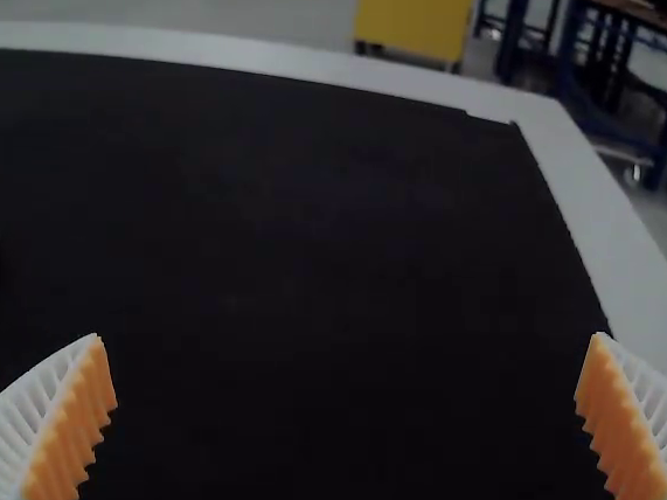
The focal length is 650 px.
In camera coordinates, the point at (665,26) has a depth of 223.9 centimetres.
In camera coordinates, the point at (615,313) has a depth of 48.3 centimetres.
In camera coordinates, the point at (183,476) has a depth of 29.4 centimetres.
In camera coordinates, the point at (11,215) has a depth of 47.0 centimetres.
